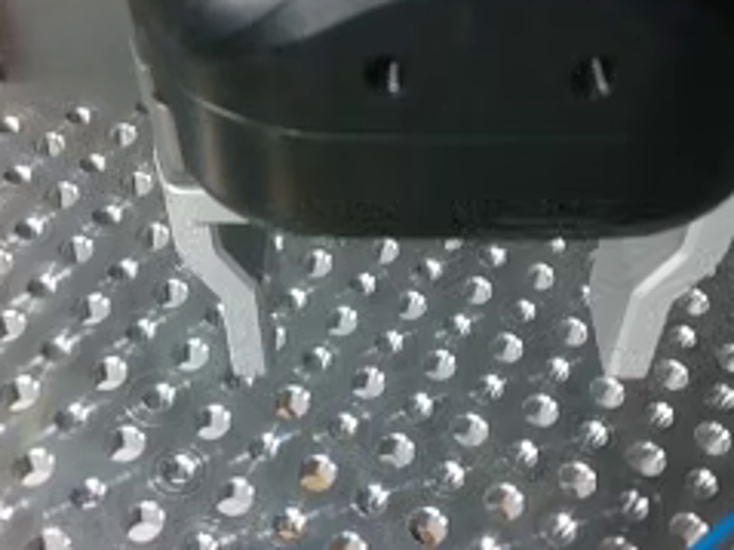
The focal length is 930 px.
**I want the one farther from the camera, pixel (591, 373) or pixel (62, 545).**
Pixel (591, 373)

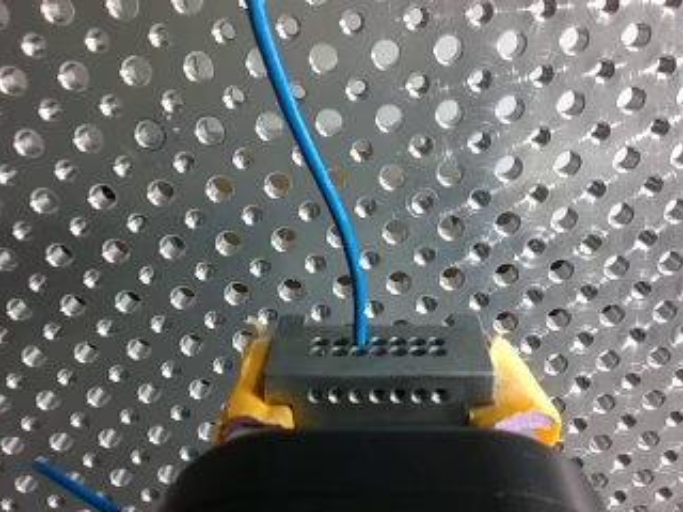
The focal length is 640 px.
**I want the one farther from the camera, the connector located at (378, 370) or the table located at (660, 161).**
The table

